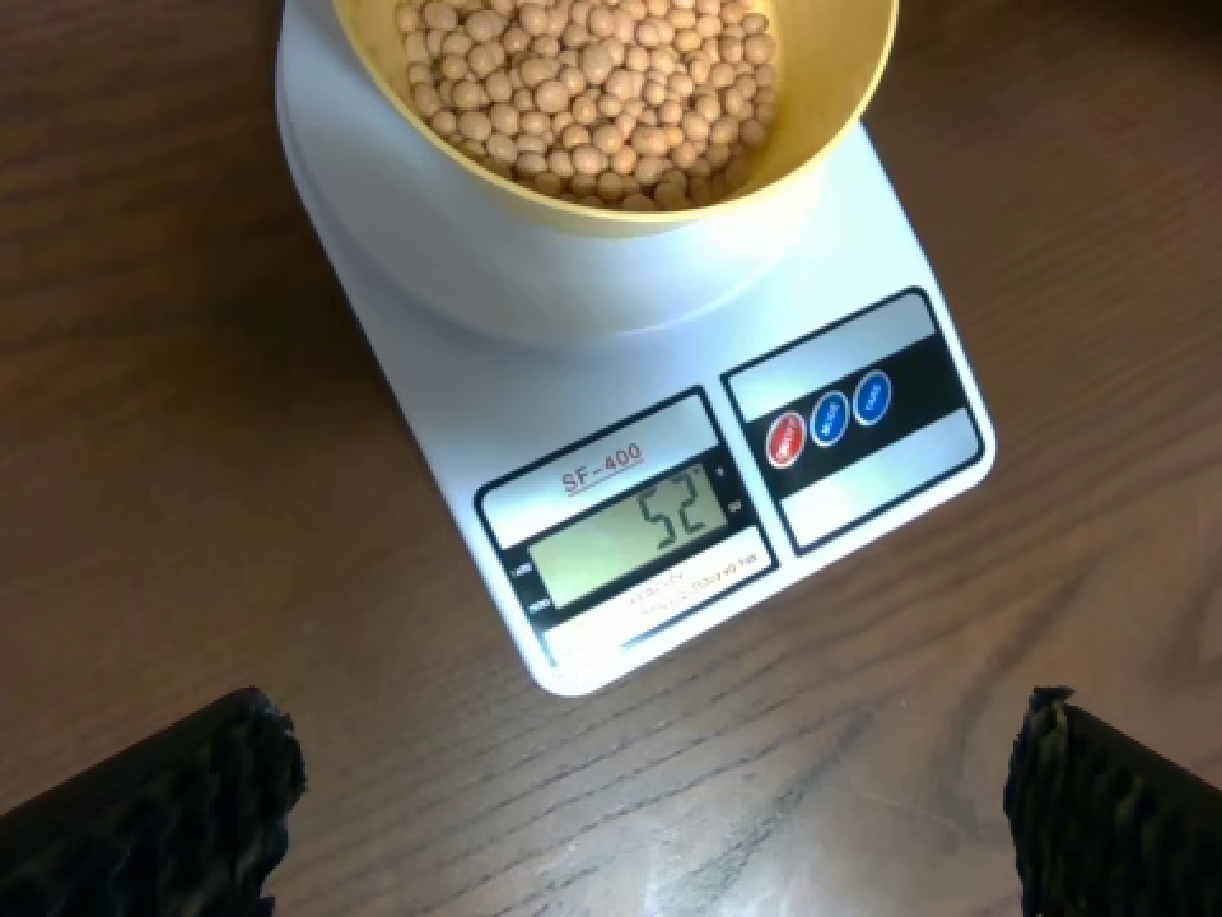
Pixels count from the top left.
[request] how wide the display seen at (670, 510) is (inches)? Answer in JSON.
[reply] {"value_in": 0.7}
[request] Estimate the distance that separates the bowl seen at (828, 62) and the white scale seen at (683, 449). (in inches) Answer in JSON.
[reply] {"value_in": 4.0}
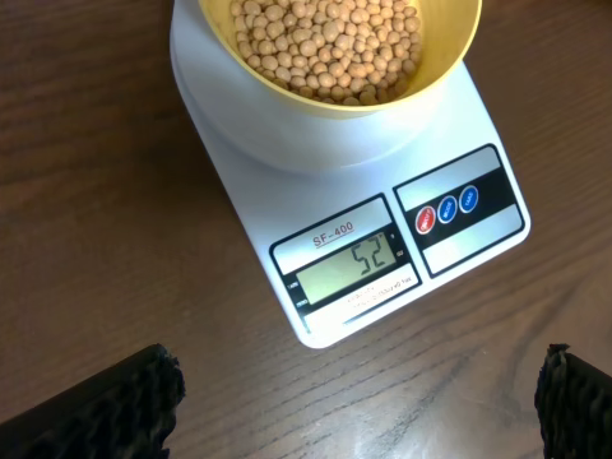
[request] Estimate the distance that separates the pale yellow-green bowl seen at (444, 43) and the white scale seen at (379, 203). (in inches) Answer in JSON.
[reply] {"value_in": 3.3}
